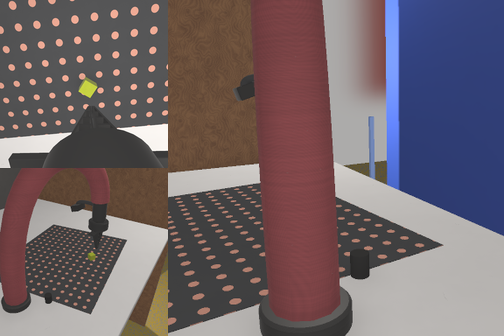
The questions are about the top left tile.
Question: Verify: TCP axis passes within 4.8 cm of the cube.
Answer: Yes.

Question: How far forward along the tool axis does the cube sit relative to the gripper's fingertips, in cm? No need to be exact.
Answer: Approx. 3 cm.

